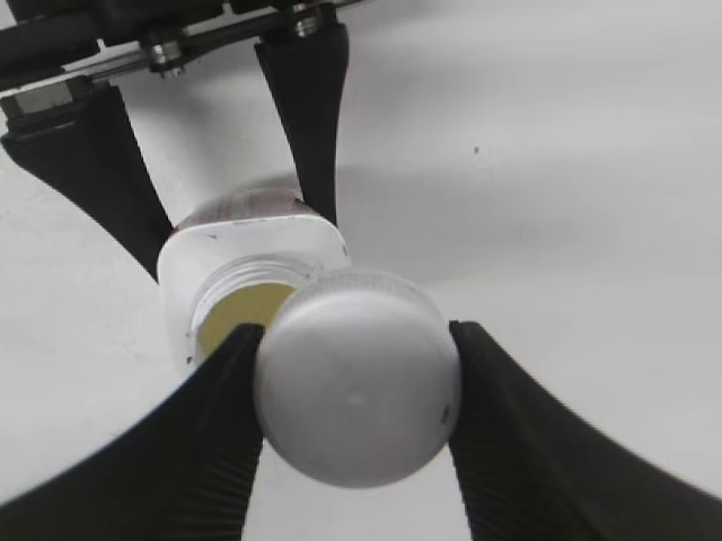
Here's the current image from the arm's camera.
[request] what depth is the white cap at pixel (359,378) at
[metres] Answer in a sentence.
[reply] The white cap at pixel (359,378) sits 0.105 metres from the camera.
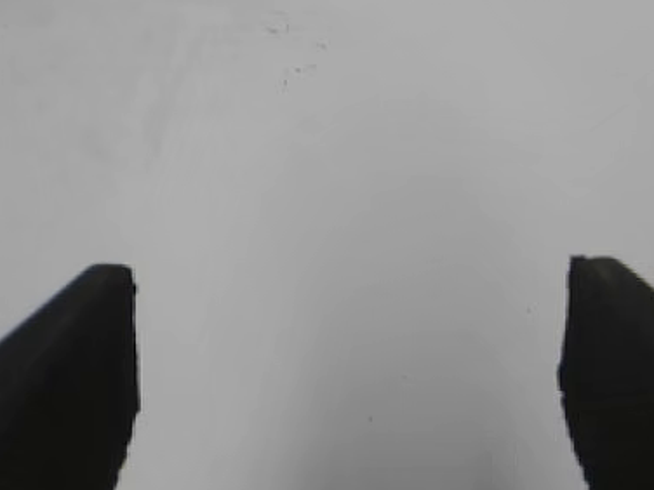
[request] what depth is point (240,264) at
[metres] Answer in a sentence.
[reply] Point (240,264) sits 0.390 metres from the camera.
